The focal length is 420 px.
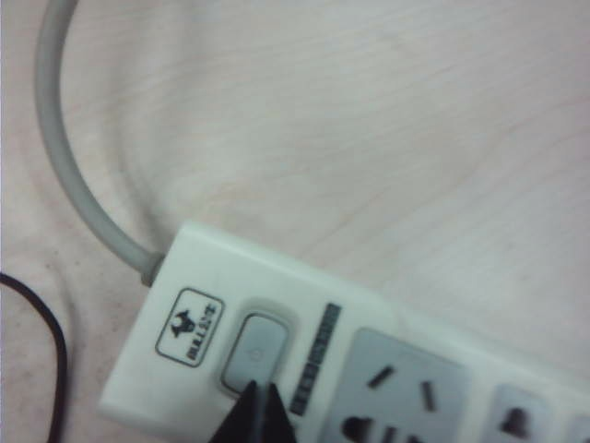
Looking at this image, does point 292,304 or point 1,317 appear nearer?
point 292,304

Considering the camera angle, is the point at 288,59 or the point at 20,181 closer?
the point at 20,181

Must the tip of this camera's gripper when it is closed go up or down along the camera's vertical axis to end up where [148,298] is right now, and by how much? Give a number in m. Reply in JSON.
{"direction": "up", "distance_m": 0.018}

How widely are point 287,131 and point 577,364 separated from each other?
13.8 centimetres

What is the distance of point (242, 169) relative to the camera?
157 mm

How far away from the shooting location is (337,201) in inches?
6.21

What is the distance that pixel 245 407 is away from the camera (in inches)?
3.38

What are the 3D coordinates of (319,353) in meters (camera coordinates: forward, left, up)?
(0.111, -0.004, -0.035)

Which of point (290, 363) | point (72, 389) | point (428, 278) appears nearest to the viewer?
point (290, 363)

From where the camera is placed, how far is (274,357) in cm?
11.0

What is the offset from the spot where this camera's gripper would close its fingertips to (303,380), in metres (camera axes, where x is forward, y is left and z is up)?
(0.014, -0.009, -0.003)

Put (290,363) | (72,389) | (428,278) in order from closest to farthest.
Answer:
(290,363) < (72,389) < (428,278)

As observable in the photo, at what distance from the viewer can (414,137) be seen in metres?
0.167

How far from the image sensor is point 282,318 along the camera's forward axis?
0.367ft

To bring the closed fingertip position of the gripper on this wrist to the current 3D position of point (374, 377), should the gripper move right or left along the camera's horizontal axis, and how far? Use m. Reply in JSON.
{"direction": "right", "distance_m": 0.028}

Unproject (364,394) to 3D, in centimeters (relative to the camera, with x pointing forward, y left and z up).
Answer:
(11.0, -1.6, -4.5)

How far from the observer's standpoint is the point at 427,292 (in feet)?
0.504

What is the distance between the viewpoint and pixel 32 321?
0.453ft

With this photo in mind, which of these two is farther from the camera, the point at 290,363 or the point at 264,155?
the point at 264,155

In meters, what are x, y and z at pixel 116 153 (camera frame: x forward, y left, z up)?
(0.153, 0.068, 0.025)

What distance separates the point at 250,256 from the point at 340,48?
0.104 meters

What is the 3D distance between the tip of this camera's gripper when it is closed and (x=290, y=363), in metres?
0.016

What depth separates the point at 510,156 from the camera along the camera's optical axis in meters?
0.169

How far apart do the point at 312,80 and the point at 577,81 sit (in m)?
0.115

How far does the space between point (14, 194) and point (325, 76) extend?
12.2 cm

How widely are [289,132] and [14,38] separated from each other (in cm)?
11.1
